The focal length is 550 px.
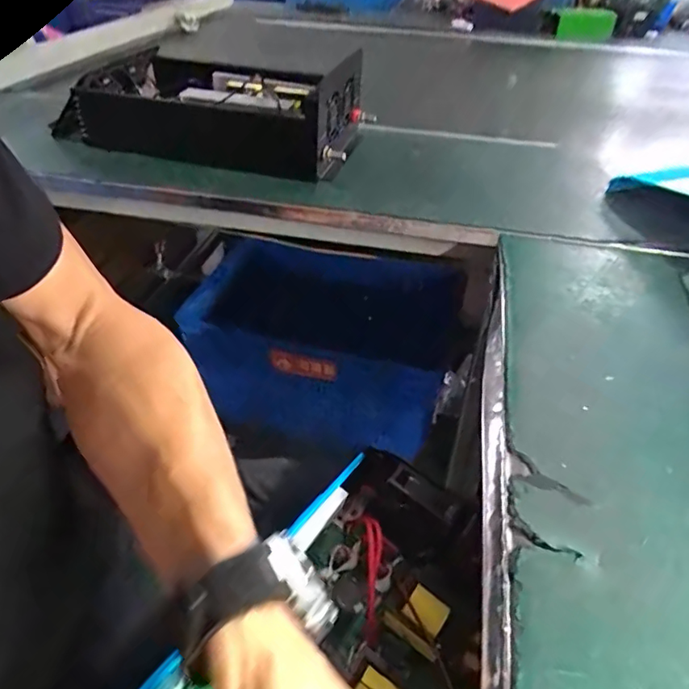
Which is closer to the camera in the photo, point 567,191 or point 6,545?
point 6,545

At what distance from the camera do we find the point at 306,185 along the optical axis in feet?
2.145

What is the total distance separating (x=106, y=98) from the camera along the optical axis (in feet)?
2.251

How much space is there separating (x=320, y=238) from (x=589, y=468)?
412mm

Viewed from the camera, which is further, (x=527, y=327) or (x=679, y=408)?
(x=527, y=327)

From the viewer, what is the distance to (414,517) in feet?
1.453

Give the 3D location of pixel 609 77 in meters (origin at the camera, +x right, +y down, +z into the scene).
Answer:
(0.549, -0.554, 1.130)

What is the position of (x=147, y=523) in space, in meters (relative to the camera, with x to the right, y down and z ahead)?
(-0.102, 0.093, 0.283)

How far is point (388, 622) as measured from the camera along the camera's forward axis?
1.252ft

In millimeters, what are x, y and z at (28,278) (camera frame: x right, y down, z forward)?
(-177, -37, 305)

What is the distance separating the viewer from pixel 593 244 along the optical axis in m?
0.544

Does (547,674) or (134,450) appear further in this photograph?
(134,450)

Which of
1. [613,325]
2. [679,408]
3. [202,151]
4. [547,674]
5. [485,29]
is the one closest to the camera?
[547,674]

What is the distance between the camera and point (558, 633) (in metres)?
0.253

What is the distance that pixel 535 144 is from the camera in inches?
30.61

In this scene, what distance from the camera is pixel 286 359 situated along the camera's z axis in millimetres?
1174

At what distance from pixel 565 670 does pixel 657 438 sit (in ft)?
0.550

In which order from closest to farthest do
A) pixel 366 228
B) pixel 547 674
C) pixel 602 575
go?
pixel 547 674 < pixel 602 575 < pixel 366 228

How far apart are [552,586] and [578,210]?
0.525m

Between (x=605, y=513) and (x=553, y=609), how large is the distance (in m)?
0.073

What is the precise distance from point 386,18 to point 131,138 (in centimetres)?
157.9

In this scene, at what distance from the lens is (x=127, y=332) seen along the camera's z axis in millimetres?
343

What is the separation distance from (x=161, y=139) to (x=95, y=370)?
475 mm
